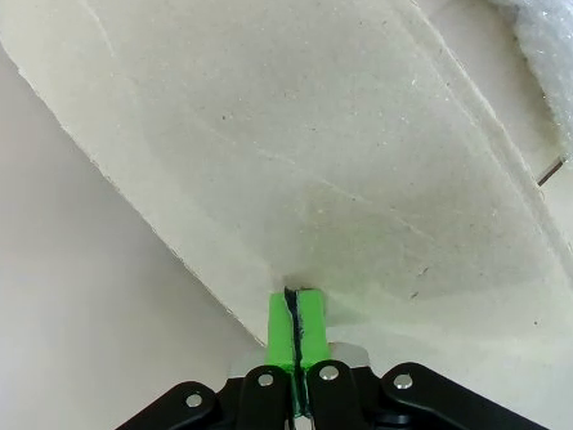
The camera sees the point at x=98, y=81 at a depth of 139 millimeters.
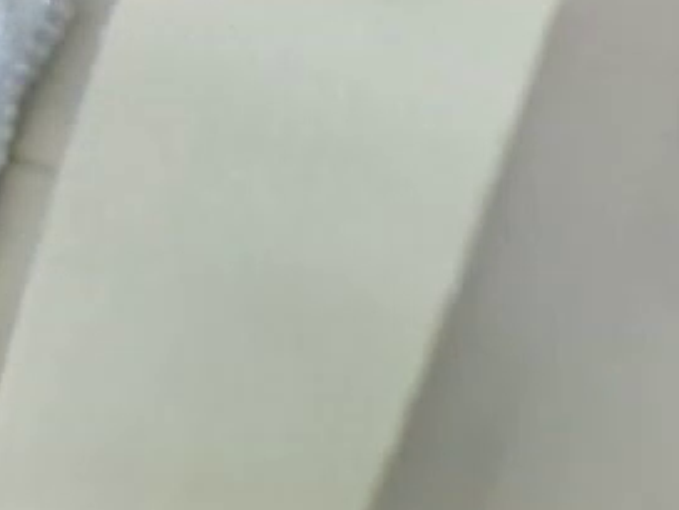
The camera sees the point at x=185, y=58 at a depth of 256 millimeters.
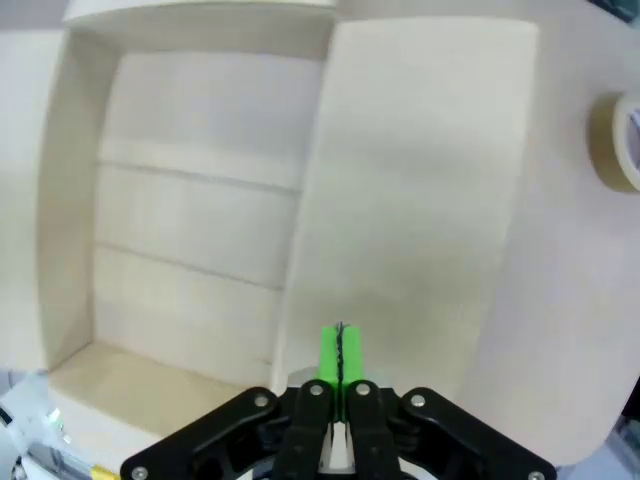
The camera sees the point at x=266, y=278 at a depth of 345 millimeters.
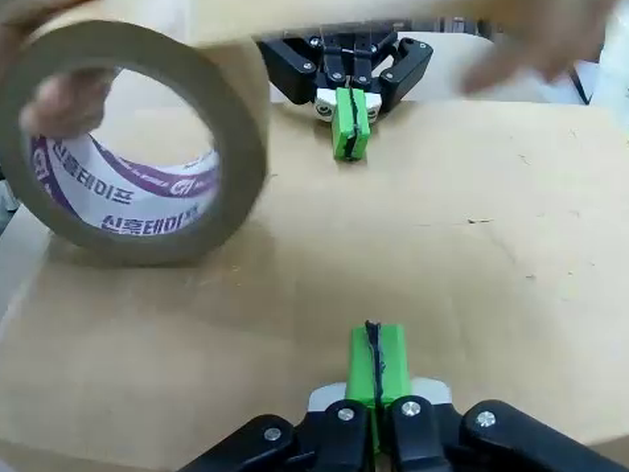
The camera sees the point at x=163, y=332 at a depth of 186 millimeters.
